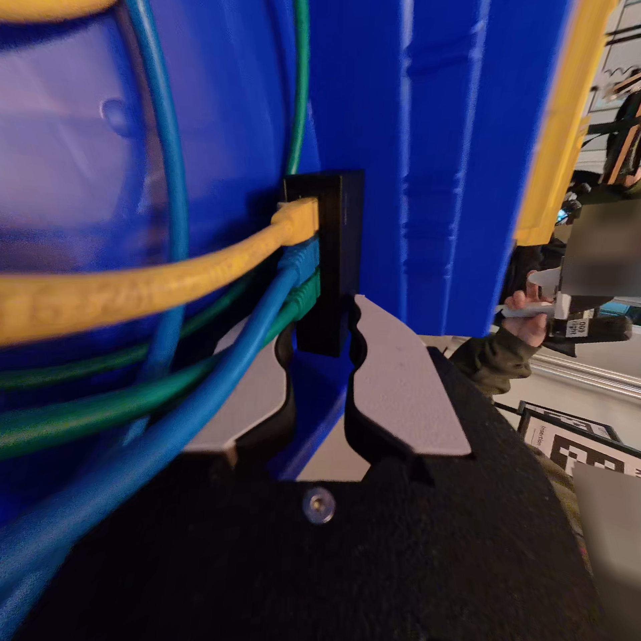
What's the depth of the spot at column 590, row 427 in this frame?
A. 58.4 cm
B. 370.8 cm
C. 200.3 cm
D. 108.2 cm
Answer: D
Determine the additional camera distance of the spot at column 336, row 338 over the spot at column 138, row 157.
A. 2.7 cm
B. 1.8 cm
C. 6.0 cm
D. 4.0 cm
Answer: D
How far apart are the black switch near column 341, row 242 and the blue bin near column 433, row 173 in real space, point to point?
A. 6.1 cm
B. 1.2 cm
C. 2.1 cm
D. 3.5 cm
Answer: A
